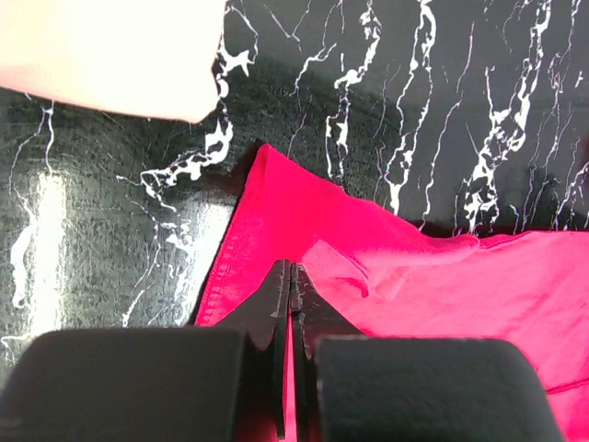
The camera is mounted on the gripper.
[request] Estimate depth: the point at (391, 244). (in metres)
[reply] 0.273 m
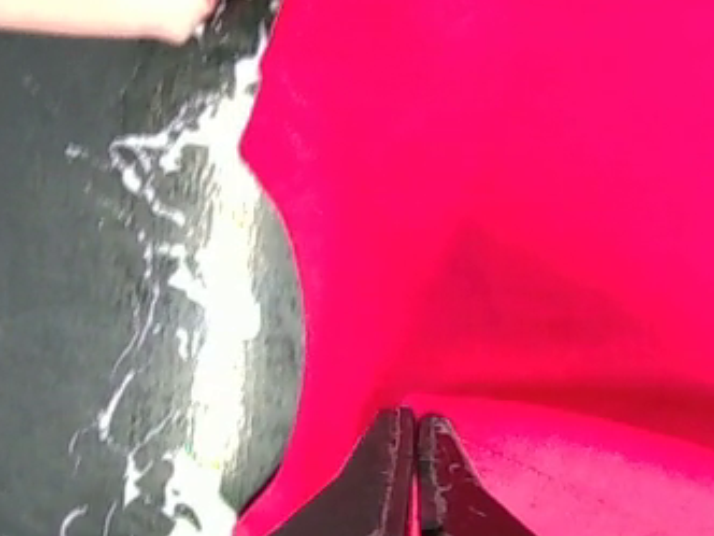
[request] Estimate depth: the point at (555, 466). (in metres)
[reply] 0.275 m
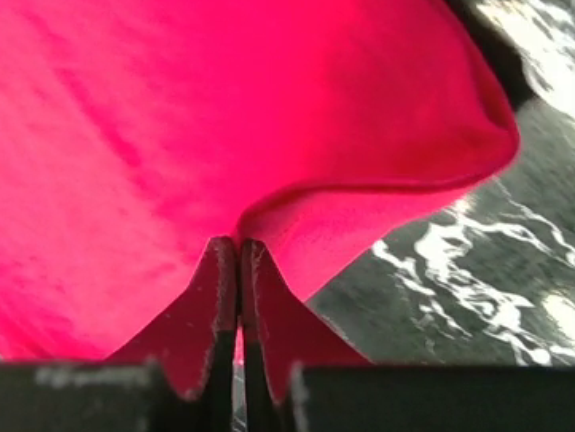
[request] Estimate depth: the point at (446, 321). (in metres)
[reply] 0.250 m
